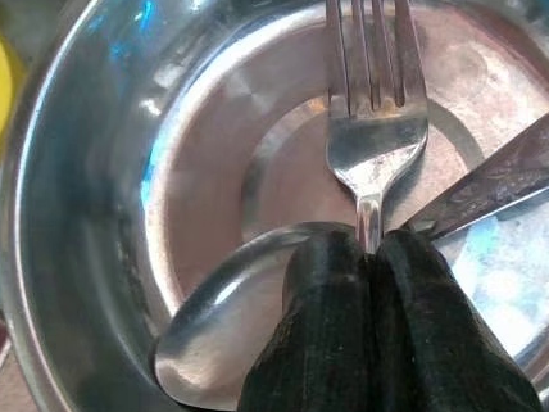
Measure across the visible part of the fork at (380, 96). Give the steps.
Physical span ≈ 2.6 cm
Edges: (329, 97), (426, 96)
Span in pixels = √((426 - 329)² + (97 - 96)²) = 97 px
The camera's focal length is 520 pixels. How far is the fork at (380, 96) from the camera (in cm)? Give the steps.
Depth = focal length · physical span / span in pixels = 520 · 2.6 / 97 = 13.9 cm
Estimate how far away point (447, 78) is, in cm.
13.8
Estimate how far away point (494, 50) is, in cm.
13.9
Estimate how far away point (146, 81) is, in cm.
14.1
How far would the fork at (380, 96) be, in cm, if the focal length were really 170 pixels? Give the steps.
Depth = focal length · physical span / span in pixels = 170 · 2.6 / 97 = 4.6 cm
